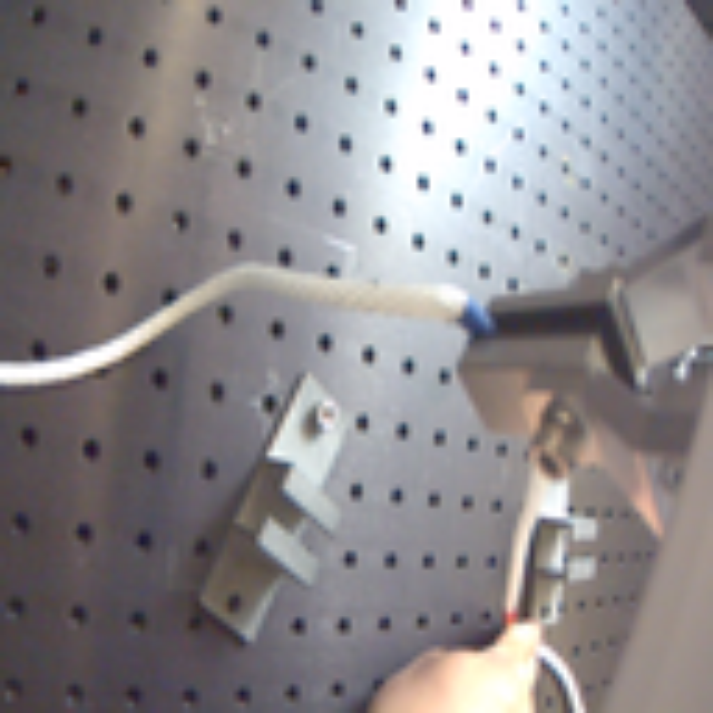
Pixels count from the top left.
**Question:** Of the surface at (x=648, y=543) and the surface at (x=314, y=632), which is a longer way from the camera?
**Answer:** Between the surface at (x=314, y=632) and the surface at (x=648, y=543), the one that lies farther from the camera is the surface at (x=648, y=543).

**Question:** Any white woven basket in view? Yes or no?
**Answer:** No.

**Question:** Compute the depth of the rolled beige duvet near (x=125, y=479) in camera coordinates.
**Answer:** No rolled beige duvet in view, so I can't say.

